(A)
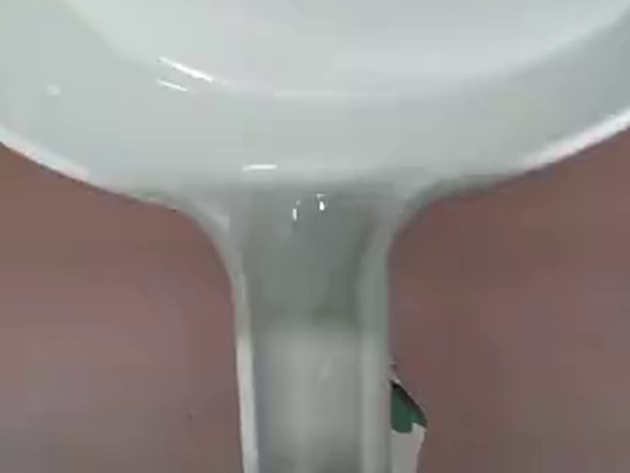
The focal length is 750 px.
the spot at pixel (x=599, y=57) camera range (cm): 16.7
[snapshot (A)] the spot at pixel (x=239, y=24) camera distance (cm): 19.8
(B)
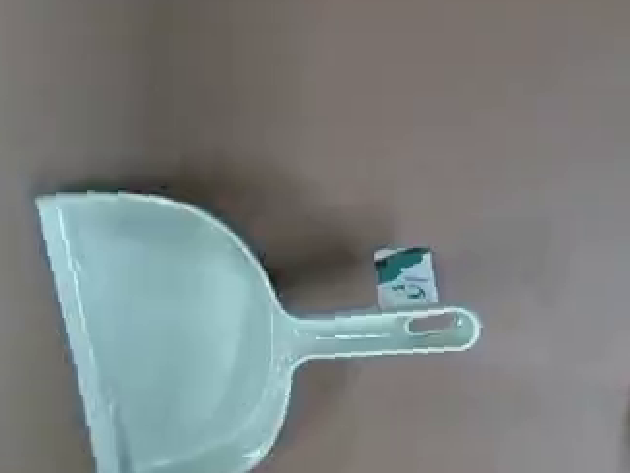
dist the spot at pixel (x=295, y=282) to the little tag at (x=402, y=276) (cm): 8.1
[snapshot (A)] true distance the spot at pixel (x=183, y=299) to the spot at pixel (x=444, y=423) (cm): 17.9
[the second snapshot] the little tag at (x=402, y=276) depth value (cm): 54.0
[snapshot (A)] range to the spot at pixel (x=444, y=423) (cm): 46.0
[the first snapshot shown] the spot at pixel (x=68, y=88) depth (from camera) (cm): 17.6
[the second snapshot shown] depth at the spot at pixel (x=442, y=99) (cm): 53.8
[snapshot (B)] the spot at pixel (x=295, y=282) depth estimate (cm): 56.3
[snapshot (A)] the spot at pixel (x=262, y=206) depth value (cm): 15.1
